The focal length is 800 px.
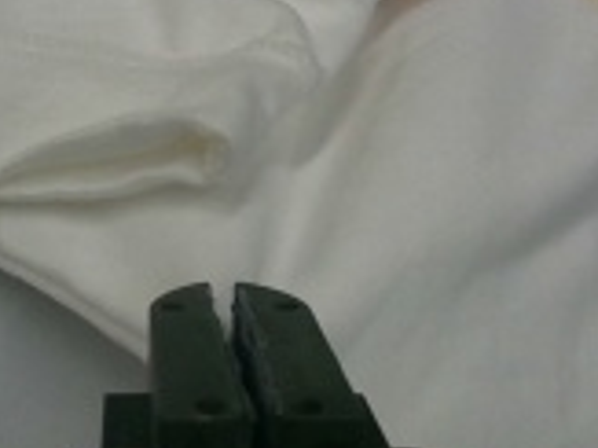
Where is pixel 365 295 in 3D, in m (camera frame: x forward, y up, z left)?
(0.151, -0.013, -0.012)

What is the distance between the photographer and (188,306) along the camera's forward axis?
100mm

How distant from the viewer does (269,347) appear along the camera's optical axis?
90 millimetres

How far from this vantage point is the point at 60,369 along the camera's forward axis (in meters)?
0.138

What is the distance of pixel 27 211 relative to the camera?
0.135 metres

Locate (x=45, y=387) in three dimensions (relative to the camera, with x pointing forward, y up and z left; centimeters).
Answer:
(13.7, -2.9, 4.6)

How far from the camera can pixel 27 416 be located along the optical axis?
0.133 meters

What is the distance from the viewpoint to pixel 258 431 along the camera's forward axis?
0.269 feet

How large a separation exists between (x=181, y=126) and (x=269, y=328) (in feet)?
0.202

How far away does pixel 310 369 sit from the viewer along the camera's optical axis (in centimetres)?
8.6

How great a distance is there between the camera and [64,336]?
0.458ft

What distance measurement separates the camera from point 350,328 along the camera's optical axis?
0.481 ft

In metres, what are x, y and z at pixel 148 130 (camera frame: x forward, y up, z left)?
(0.143, 0.017, 0.027)
